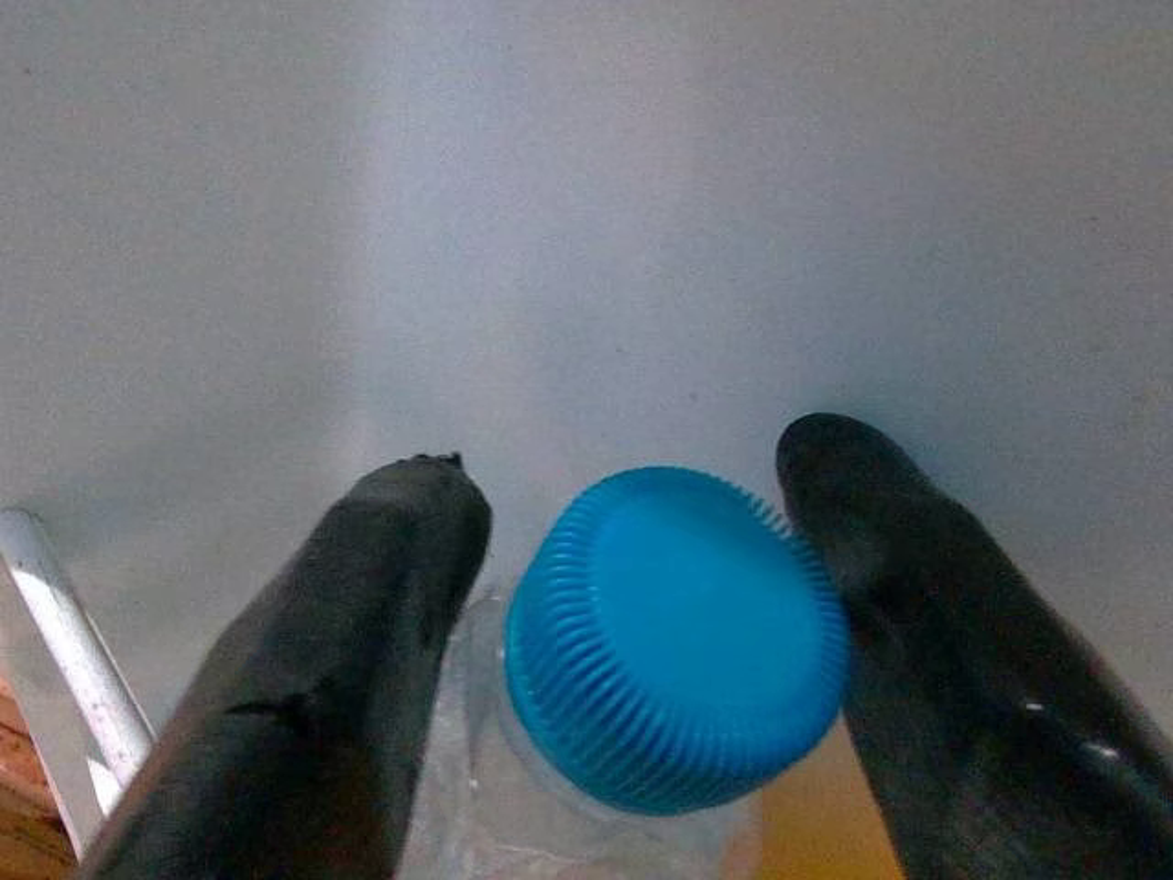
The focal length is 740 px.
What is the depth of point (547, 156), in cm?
11.0
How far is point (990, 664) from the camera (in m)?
0.06
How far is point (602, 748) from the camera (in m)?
0.07
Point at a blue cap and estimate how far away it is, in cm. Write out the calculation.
Pixel: (675, 633)
Edges: (552, 529), (788, 765)
Span in pixels = √((788 - 552)² + (765 - 529)²) = 334 px
Actual span ≈ 3.3 cm
Distance = focal length · actual span / span in pixels = 740 · 3.3 / 334 = 7.3 cm
